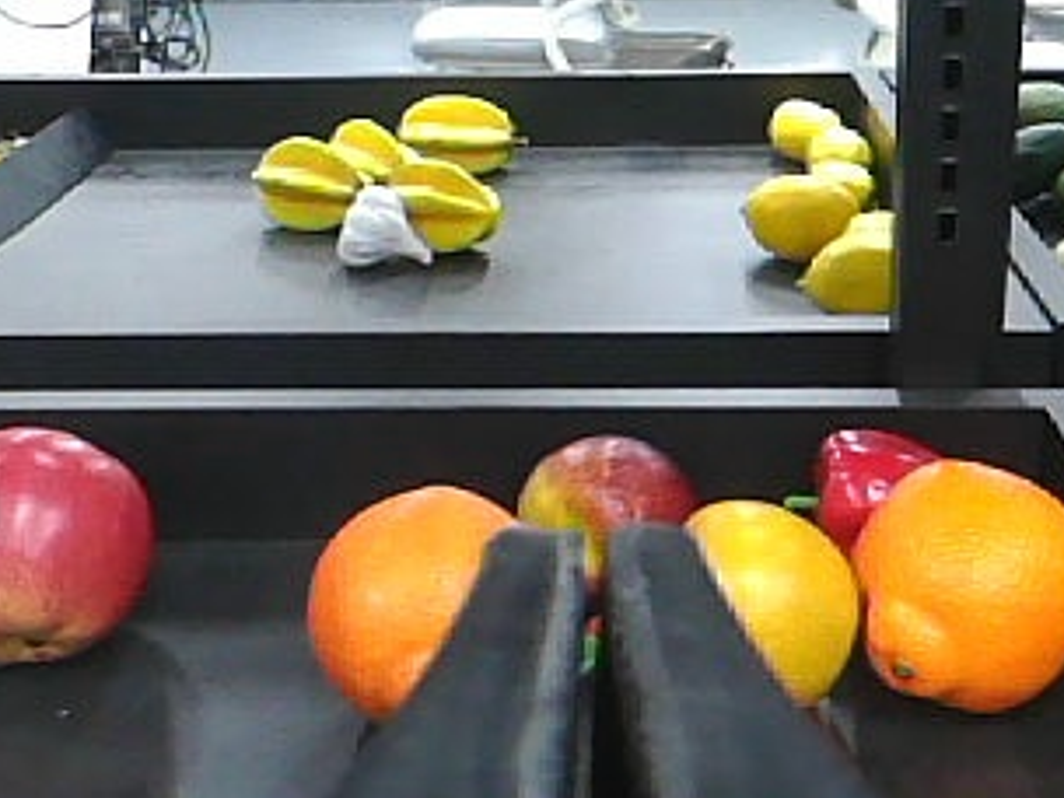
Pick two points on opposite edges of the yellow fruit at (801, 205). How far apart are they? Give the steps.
Real size ~ 6.7 cm
Opposite edges: (761, 246), (828, 179)
Size in pixels = sqrt((828 - 761)**2 + (246 - 179)**2) = 95 px
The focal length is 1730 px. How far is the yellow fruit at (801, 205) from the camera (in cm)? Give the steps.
Depth = focal length * real size / size in pixels = 1730 * 6.7 / 95 = 122.0 cm
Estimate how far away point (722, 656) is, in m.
0.097
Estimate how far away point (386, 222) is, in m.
1.238
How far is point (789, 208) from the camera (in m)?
1.224
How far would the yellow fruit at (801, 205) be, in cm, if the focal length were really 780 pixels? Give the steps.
Depth = focal length * real size / size in pixels = 780 * 6.7 / 95 = 55.0 cm
